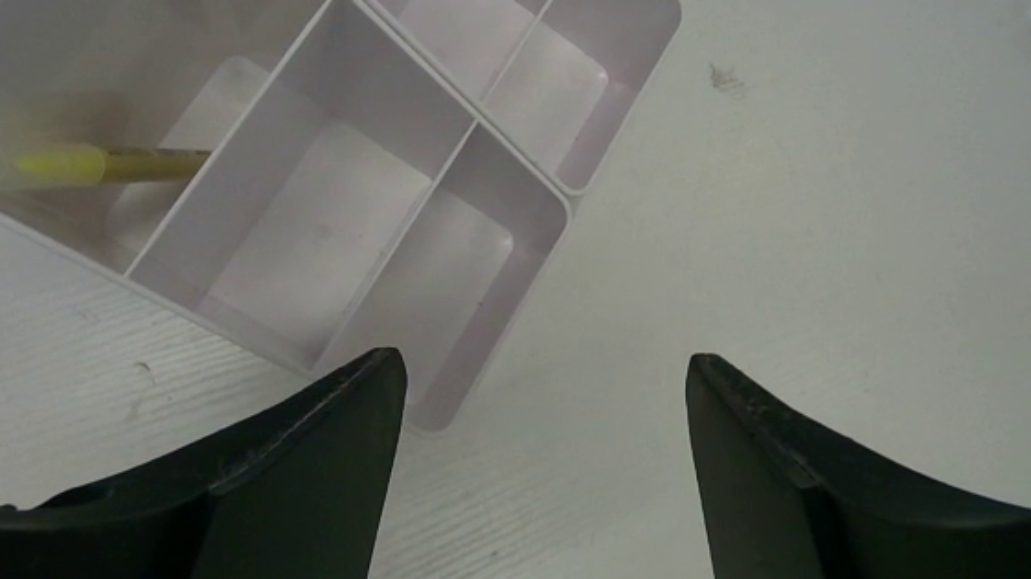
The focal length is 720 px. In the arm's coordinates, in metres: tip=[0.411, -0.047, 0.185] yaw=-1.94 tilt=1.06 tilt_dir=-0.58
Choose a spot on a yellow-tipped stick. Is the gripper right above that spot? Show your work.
Yellow-tipped stick: at (67, 168)
Going straight down, the gripper lands at: (424, 375)
Offset right in the picture ~ -0.109 m
Offset up in the picture ~ 0.051 m
Picture right, in the arm's axes = (cos(yaw), sin(yaw)) = (cos(-1.94), sin(-1.94)) = (-0.361, -0.933)
Picture up, in the arm's axes = (-sin(yaw), cos(yaw)) = (0.933, -0.361)
Move = offset right * picture right + offset up * picture up = -0.109 * (-0.361, -0.933) + 0.051 * (0.933, -0.361) = (0.087, 0.083) m
Goal = tip + move = (0.411, -0.047) + (0.087, 0.083) = (0.498, 0.036) m
Length of the move = sqrt(0.087**2 + 0.083**2) = 0.120 m
Lined up (within 0.02 m)? 0.120 >= 0.02, so no
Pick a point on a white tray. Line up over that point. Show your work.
White tray: at (480, 118)
Going straight down, the gripper lands at: (424, 375)
Offset right in the picture ~ 0.001 m
Offset up in the picture ~ 0.079 m
Picture right, in the arm's axes = (cos(yaw), sin(yaw)) = (cos(-1.94), sin(-1.94)) = (-0.361, -0.933)
Picture up, in the arm's axes = (-sin(yaw), cos(yaw)) = (0.933, -0.361)
Move = offset right * picture right + offset up * picture up = 0.001 * (-0.361, -0.933) + 0.079 * (0.933, -0.361) = (0.073, -0.029) m
Goal = tip + move = (0.411, -0.047) + (0.073, -0.029) = (0.484, -0.076) m
Length of the move = sqrt(0.073**2 + (-0.029)**2) = 0.079 m
Lined up to begin with (within 0.02 m)? 0.079 >= 0.02, so no
